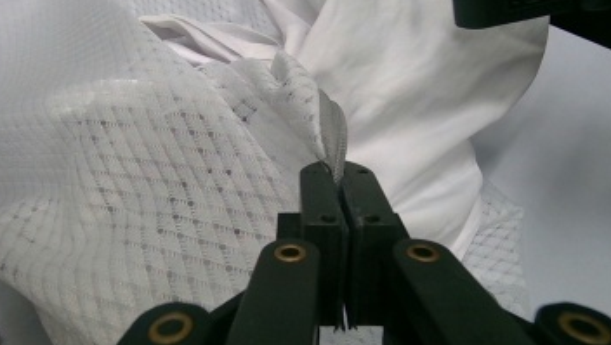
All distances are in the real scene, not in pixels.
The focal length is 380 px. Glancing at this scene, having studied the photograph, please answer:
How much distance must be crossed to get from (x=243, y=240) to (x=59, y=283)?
6.8 cm

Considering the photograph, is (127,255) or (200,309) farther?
(127,255)

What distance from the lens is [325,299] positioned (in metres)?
0.08

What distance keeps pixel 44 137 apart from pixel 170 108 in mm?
68

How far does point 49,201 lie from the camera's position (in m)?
0.17

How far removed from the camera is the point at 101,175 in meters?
0.17

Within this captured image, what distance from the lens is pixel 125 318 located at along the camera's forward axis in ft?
0.40

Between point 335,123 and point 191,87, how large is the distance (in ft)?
0.28

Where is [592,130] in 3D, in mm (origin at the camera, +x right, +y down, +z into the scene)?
(191, -28, 254)

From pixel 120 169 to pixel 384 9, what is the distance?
0.16 meters

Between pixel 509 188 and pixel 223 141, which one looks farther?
pixel 509 188

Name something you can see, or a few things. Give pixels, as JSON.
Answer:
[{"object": "mesh fabric", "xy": [334, 141]}]

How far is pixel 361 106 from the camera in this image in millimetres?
190

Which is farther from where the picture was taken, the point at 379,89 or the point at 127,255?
the point at 379,89

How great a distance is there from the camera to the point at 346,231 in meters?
0.08

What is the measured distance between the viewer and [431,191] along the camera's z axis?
182mm

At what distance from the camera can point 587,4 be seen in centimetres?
14.8

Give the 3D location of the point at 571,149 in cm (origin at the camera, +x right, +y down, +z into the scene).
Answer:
(16.8, -1.4, 24.1)
